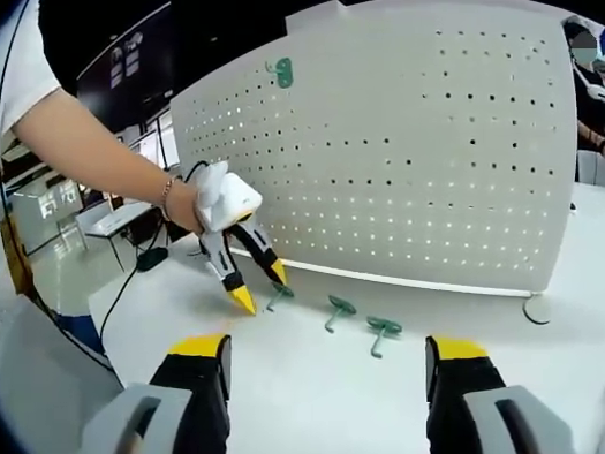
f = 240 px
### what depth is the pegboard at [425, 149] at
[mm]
241 millimetres.

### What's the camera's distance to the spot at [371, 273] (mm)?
355 millimetres.

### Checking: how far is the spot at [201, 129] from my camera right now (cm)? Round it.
43 centimetres.

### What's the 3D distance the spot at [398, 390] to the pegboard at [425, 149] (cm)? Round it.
26 centimetres.

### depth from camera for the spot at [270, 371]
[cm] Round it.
24 centimetres.

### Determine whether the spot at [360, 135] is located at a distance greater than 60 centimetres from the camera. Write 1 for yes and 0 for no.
0

